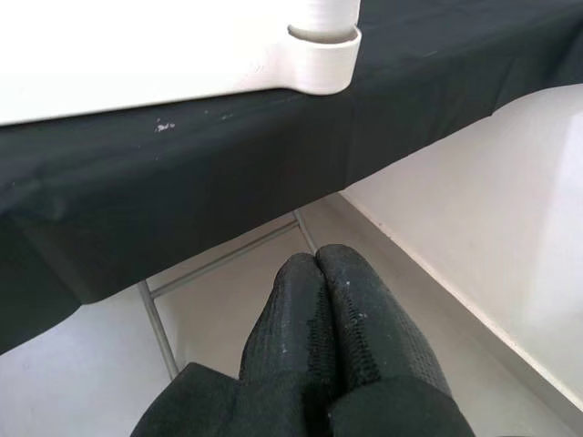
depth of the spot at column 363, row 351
around 64 mm
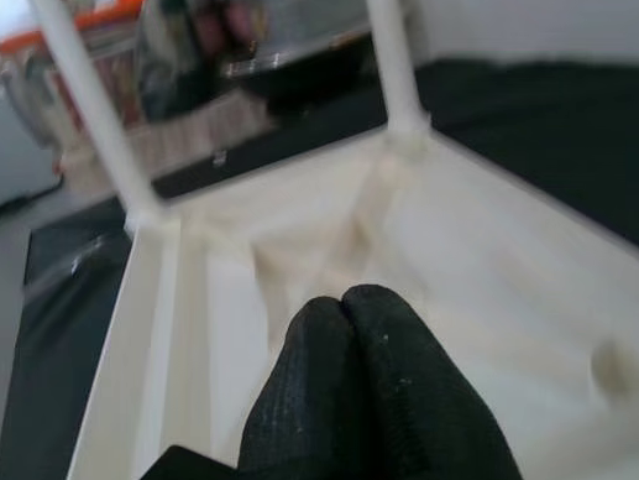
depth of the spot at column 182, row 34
around 1039 mm
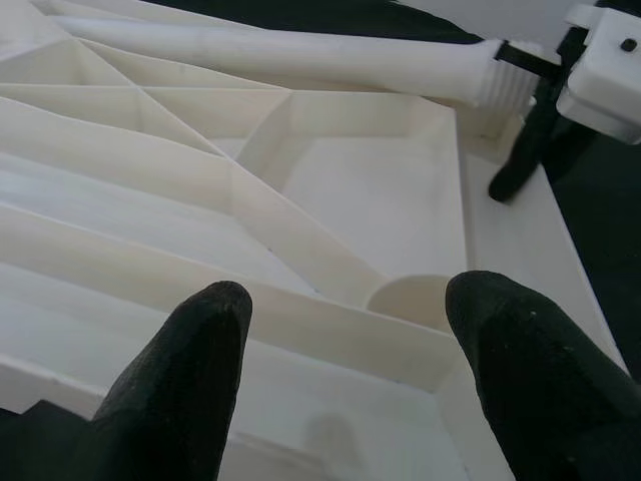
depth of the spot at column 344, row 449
around 136 mm
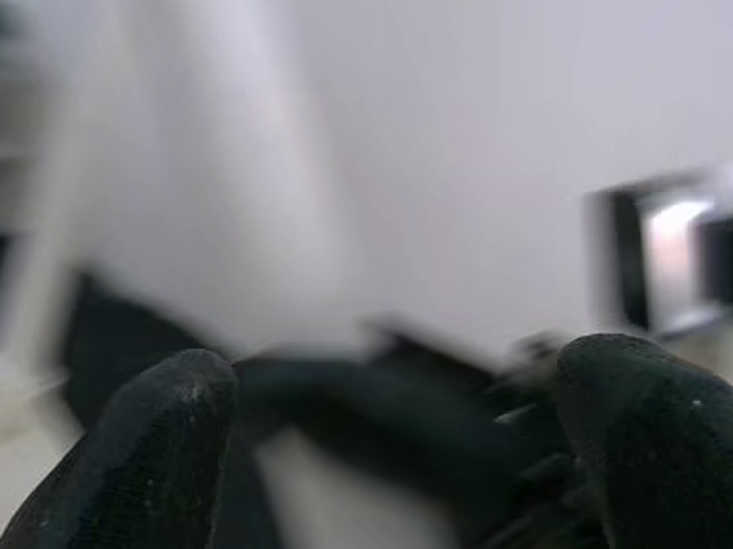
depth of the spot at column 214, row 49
around 820 mm
